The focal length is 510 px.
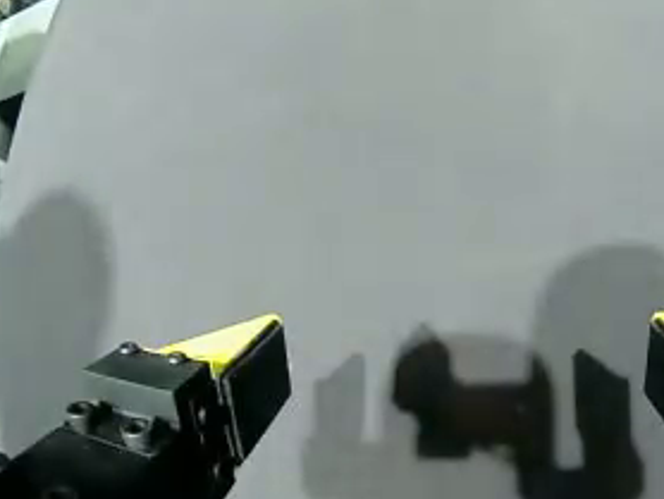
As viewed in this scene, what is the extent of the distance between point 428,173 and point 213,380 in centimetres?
15.9

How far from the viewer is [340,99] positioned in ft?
0.808

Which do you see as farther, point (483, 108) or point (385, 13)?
point (385, 13)

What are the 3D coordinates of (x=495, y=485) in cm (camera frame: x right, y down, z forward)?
(5.9, 9.9, 18.4)

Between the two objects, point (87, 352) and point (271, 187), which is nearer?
point (271, 187)

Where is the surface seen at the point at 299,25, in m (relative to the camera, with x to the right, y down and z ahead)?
(-0.023, -0.124, 0.268)

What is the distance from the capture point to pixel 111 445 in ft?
0.230

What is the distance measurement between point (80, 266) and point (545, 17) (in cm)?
30.0

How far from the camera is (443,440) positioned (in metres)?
0.196

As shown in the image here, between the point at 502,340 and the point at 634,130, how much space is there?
110 millimetres

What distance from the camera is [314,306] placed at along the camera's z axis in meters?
0.228

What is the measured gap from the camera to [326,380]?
0.218 m

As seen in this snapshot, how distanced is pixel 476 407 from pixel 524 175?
10.2 centimetres

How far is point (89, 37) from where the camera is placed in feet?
1.115

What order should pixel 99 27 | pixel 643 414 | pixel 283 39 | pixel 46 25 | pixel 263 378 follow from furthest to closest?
pixel 46 25 > pixel 99 27 > pixel 283 39 > pixel 643 414 > pixel 263 378

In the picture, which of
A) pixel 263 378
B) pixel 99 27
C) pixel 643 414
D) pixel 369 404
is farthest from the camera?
pixel 99 27

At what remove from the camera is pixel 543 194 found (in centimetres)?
20.1

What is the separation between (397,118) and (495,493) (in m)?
0.174

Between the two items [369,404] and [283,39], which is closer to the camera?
[369,404]

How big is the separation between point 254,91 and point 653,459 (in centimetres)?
26.2

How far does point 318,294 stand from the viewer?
0.747ft

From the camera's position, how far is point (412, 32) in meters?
0.241

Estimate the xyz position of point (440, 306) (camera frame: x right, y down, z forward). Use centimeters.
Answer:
(4.4, 2.4, 20.8)
